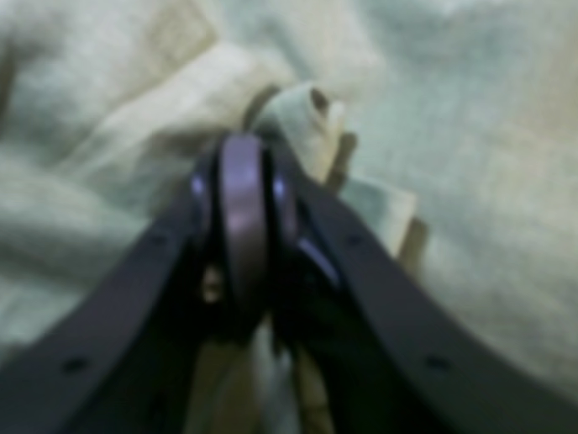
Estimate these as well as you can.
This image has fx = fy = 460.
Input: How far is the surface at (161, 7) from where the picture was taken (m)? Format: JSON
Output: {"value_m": 0.128}
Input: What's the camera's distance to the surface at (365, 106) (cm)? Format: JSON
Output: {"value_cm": 12.9}
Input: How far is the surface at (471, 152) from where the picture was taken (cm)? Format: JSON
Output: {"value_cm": 12.1}
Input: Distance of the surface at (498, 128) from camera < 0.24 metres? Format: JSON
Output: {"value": true}
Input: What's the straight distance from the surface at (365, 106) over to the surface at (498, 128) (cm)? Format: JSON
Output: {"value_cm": 3.5}
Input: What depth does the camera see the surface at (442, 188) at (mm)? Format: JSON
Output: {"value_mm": 120}
